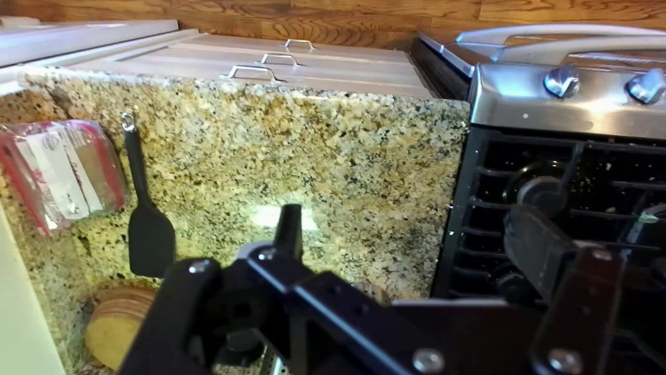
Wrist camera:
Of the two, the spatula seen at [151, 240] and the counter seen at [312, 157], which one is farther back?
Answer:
spatula
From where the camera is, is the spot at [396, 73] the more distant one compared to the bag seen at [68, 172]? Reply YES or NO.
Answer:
YES
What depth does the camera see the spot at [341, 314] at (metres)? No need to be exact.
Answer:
0.08
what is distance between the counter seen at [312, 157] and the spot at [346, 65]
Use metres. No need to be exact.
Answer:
0.43
